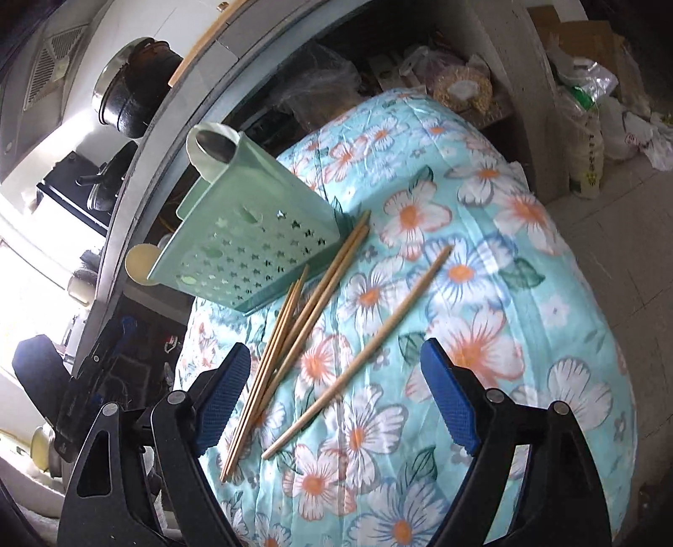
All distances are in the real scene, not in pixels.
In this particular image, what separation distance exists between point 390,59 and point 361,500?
86.6 cm

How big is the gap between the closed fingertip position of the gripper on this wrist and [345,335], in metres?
0.071

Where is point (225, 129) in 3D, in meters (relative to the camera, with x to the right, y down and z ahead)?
(-0.086, -0.118, 0.168)

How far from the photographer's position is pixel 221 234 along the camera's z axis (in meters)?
0.204

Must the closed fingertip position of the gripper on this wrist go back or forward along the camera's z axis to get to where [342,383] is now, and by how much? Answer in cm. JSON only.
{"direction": "forward", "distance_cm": 4.9}

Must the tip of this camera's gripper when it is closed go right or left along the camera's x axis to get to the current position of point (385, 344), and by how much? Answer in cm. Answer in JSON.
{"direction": "right", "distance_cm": 3.5}

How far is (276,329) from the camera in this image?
24.6 centimetres

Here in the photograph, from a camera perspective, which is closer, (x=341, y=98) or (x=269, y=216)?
(x=269, y=216)

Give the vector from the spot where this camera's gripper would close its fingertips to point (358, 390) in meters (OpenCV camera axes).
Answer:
(0.017, 0.042, 0.040)

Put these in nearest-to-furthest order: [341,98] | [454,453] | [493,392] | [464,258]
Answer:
1. [493,392]
2. [454,453]
3. [464,258]
4. [341,98]

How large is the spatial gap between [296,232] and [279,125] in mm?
718

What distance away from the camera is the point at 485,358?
0.122 meters

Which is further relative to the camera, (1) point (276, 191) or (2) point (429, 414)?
(1) point (276, 191)

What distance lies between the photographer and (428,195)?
0.194 m

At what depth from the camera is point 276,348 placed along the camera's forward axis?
23.2cm

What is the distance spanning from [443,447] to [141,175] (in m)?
0.633

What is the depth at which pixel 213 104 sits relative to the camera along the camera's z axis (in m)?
0.340

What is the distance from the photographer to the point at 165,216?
1.017 meters

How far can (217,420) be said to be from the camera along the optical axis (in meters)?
0.079

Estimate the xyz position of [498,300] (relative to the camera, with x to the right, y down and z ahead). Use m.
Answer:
(0.096, 0.013, 0.129)

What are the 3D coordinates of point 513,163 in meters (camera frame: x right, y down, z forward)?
(0.356, -0.226, 0.384)

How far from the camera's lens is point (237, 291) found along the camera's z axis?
0.281 metres

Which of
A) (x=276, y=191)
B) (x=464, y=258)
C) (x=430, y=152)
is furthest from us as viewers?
(x=430, y=152)

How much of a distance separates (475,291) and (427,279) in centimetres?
3.7

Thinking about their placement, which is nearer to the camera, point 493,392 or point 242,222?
point 493,392

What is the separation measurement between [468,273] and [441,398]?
0.091 m

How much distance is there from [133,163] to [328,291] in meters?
0.503
